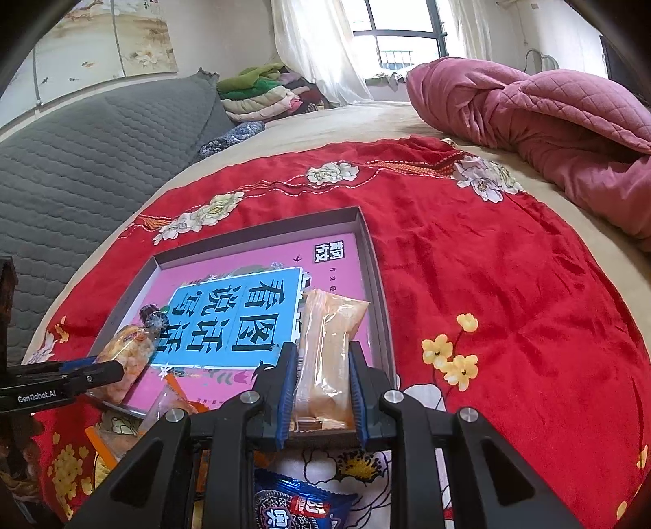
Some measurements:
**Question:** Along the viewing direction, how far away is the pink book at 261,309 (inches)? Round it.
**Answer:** It's roughly 9 in from the lens.

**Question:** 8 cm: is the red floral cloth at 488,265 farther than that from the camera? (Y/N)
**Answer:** Y

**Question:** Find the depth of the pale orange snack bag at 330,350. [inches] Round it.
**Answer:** 4 in, roughly.

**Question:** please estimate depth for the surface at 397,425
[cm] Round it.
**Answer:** Approximately 6 cm.

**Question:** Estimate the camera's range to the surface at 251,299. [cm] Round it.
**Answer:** Maybe 23 cm.

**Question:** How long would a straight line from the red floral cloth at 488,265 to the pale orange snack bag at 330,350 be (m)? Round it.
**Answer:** That's roughly 0.18 m.

